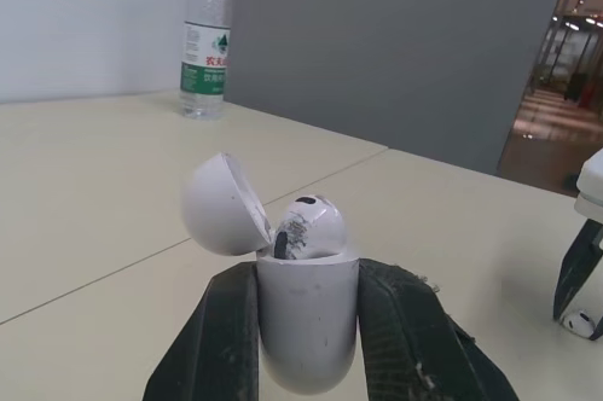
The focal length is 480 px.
What is the true 3D distance from the earbud near [311, 231] to the lid near [225, 219]? (in millimeters)
Answer:
16 millimetres
What's the camera depth reading for the earbud near [311, 231]? (in millimeters)
Answer:
88 millimetres
Measure the width of the lid near [225, 219] from the image. (in millimeters)
Answer:
14 millimetres
Do you know how wide the earbud near [311, 231] is? (in millimeters)
Answer:
13 millimetres
